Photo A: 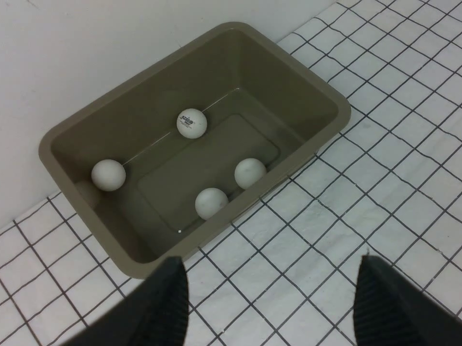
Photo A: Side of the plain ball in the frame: left.
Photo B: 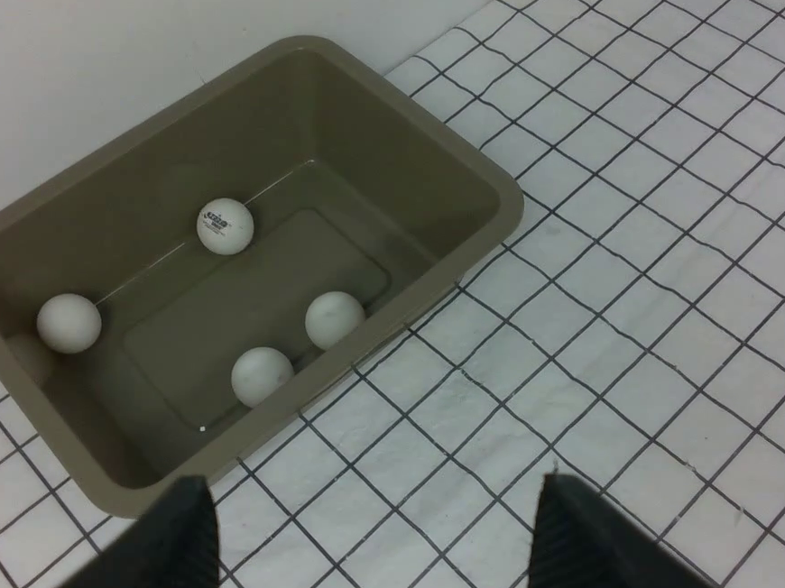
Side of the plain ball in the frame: left.
